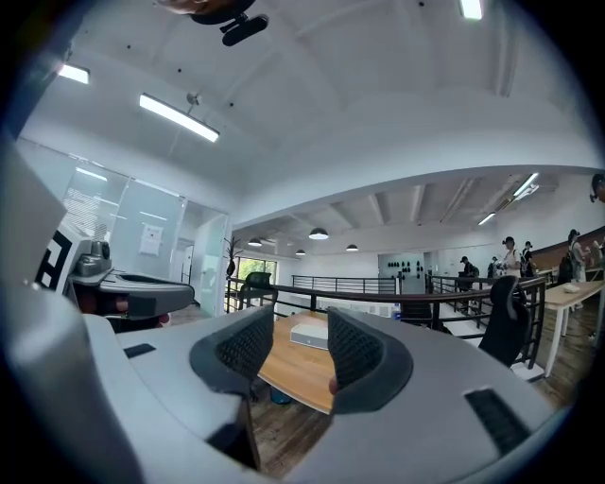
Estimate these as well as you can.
**Say the depth of the spot at [285, 236]. I need it in m.**
Seen from the camera, the spot at [285, 236] lies at a depth of 7.35 m.

**Estimate, in the real 3D scene, the distance from the spot at [215, 144] to the box at [309, 331]. I need it in m.**
Measured in 3D, the distance from the spot at [215, 144] to the box at [309, 331] is 3.61 m.

**Find the depth of the box at [309, 331]. I need it in m.**
Along the camera's viewing axis, the box at [309, 331] is 0.79 m out.

**Am I right that the spot at [210, 183] is closer to the camera than the spot at [312, 155], or not? Reply YES or NO.**
NO.

**Distance of the spot at [285, 236] relative to the spot at [257, 216]? I need it in m.**
The direct distance between the spot at [257, 216] and the spot at [285, 236] works out to 4.78 m.

**Tell me the distance from the camera to the spot at [314, 149]. I need it in m.**
The spot at [314, 149] has a depth from the camera of 2.10 m.

**Need depth of the spot at [219, 137] from the camera. I need it in m.**
From the lens, the spot at [219, 137] is about 2.29 m away.

